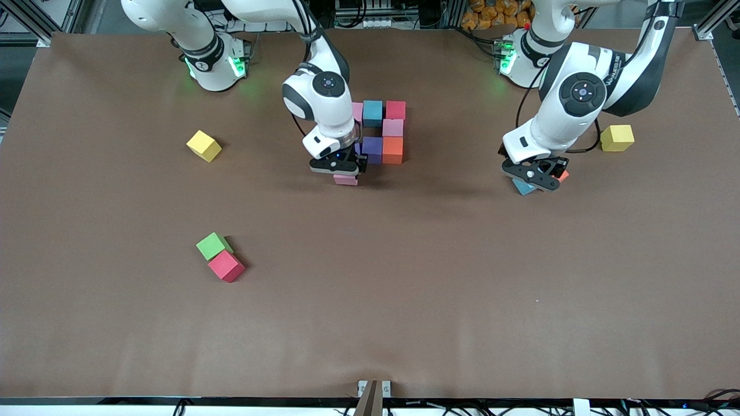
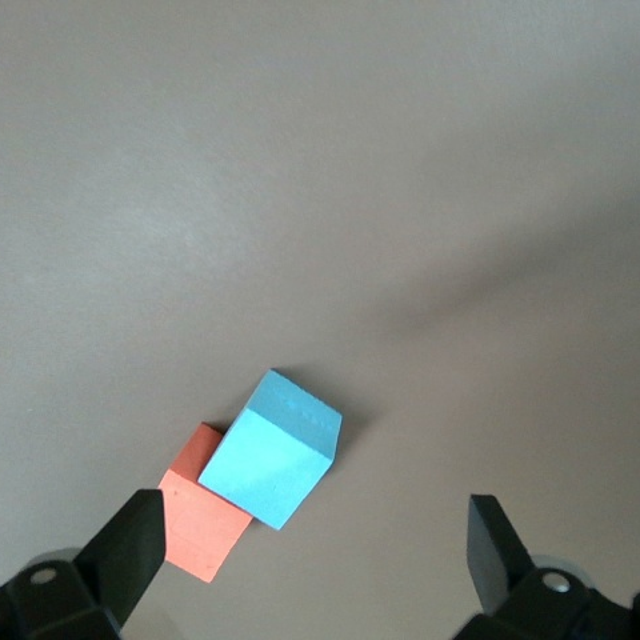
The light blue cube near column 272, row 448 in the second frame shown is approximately 6 cm in width.
